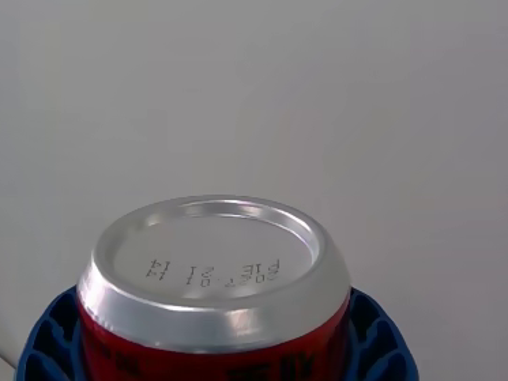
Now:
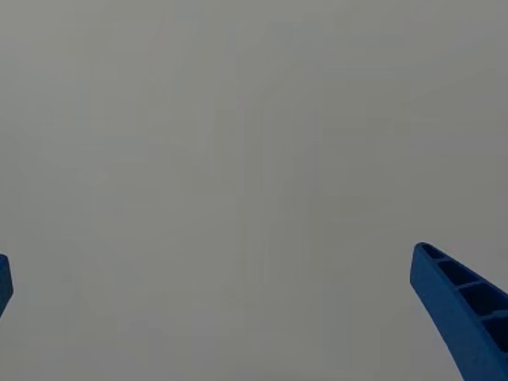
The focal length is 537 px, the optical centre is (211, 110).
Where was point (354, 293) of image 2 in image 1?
[447, 297]
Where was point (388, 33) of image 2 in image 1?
out of view
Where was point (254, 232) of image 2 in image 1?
[306, 199]
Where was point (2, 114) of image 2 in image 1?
out of view
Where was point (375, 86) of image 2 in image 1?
out of view
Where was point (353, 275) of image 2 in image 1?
[450, 276]
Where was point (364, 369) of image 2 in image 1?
out of view
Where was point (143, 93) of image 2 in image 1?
out of view
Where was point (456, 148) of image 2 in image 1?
out of view
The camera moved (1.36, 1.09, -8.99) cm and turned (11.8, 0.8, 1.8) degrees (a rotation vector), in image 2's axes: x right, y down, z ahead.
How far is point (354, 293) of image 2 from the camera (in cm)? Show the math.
Match in image 1: (447, 297)
Lens distortion: small
Without the rotation = (447, 297) rotated by (-11.8, -0.8, -1.8) degrees = (469, 422)
Shift in y = 422 - 293 = 129 px
Pixels from centre = 422 - 110 = 312 px
Depth = (focal length * move down - pixels from centre * move ahead) / shift = (537 * 1.09 - 312 * (-8.99)) / 129 = (585.33 - (-2804.88)) / 129 = 3390.21 / 129 = 26.3 cm
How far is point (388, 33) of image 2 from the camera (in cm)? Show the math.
Match in image 1: out of view, so can't triangulate
Estimated depth ≈ 21.8 cm
